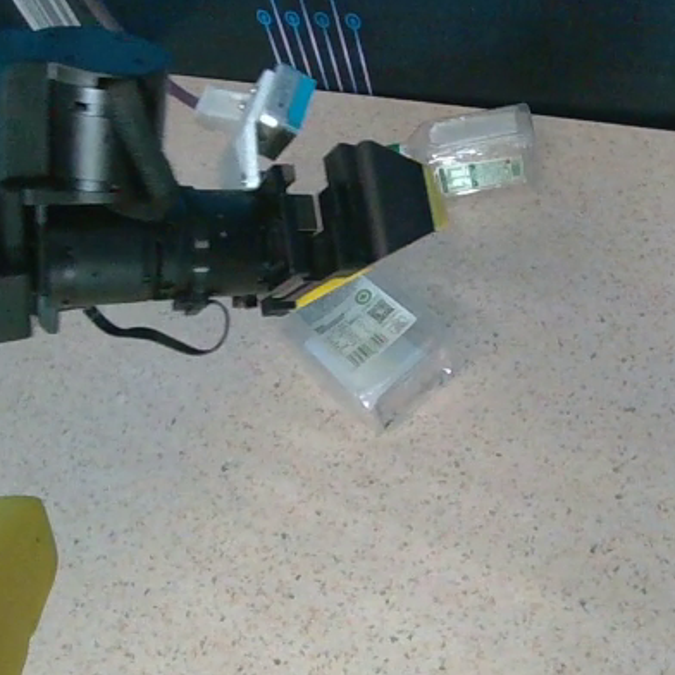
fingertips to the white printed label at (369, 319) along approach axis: 13.6 in
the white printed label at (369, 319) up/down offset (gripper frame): down by 6.5 in
